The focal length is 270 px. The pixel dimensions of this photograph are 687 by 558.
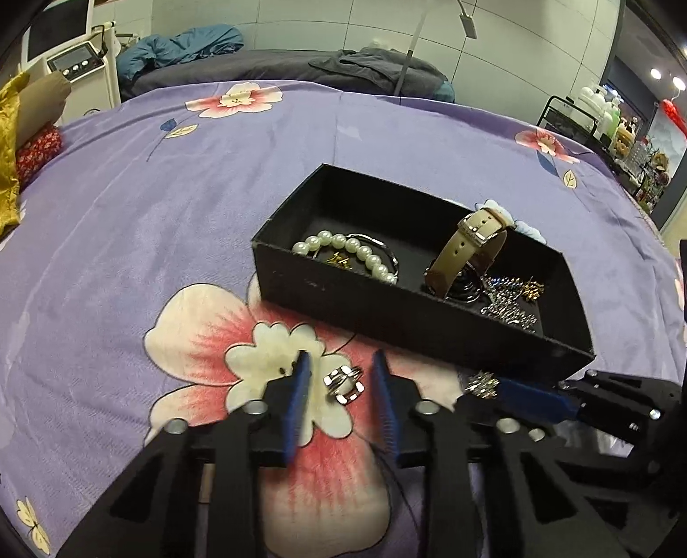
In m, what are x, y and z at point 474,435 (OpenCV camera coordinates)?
(0.039, 0.046, 0.063)

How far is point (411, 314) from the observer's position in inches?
4.64

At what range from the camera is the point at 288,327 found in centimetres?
13.7

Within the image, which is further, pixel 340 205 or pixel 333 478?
pixel 340 205

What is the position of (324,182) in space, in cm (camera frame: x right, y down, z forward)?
(-1.3, -6.7, 18.0)

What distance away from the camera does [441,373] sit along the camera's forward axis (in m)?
0.132

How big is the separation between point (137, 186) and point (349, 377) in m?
0.252

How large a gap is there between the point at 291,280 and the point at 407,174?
20.1cm

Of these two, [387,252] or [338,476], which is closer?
[338,476]

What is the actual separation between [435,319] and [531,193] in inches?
11.97

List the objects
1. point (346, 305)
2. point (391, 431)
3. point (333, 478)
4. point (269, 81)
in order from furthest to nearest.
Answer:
point (269, 81)
point (346, 305)
point (333, 478)
point (391, 431)

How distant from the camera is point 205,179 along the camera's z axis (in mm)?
211

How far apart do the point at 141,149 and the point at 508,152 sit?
1.785ft

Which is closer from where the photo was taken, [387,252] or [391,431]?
[391,431]

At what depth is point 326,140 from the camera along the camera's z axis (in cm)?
28.8

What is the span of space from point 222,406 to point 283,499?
49 millimetres

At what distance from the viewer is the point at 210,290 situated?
0.463 feet

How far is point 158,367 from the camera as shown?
107mm

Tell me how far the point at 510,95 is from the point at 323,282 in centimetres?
149.0

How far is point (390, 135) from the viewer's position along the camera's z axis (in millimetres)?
326

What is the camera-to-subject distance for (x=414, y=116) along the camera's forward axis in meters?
0.395

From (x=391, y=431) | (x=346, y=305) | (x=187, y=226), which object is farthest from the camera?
(x=187, y=226)

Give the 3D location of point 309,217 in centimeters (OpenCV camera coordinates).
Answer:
(-2.3, -4.1, 17.7)
